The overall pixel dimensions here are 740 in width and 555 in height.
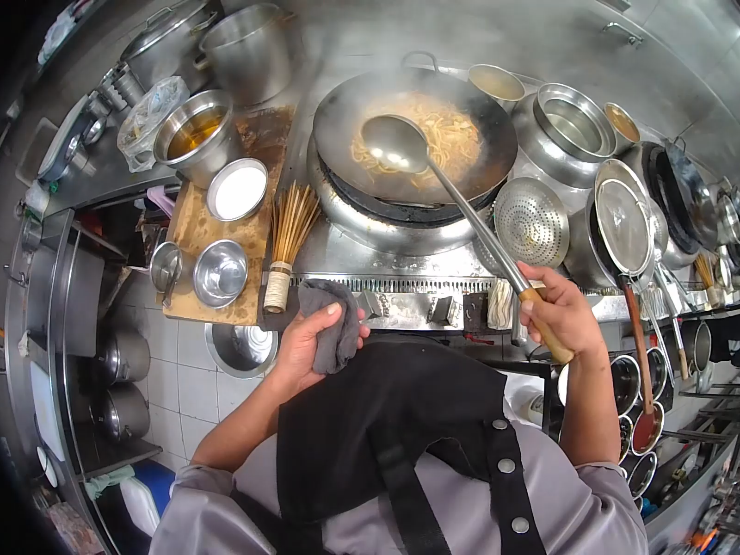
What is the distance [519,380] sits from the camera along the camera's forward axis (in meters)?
1.024

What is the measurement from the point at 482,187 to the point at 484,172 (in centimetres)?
3.8

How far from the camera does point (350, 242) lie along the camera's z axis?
2.256 ft

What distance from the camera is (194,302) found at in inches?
23.63

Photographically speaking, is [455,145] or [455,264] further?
[455,264]

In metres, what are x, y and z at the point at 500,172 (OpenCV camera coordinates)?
(0.258, -0.212, 0.504)

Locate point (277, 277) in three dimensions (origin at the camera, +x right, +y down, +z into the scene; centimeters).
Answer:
(-19.0, 0.1, 56.4)

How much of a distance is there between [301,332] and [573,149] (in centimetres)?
86.2

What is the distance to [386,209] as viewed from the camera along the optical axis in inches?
22.98

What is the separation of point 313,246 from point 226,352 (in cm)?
62.0

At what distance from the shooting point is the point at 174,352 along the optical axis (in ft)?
4.271

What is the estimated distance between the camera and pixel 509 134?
1.684 ft

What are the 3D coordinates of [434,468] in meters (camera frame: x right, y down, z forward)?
(0.046, 0.152, 0.185)

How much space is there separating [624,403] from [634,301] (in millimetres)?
272

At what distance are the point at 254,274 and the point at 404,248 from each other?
35.5cm

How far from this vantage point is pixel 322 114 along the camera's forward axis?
0.506m

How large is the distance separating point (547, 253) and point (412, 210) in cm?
36.8

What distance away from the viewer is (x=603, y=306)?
570 millimetres

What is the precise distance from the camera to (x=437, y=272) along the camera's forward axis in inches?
26.20
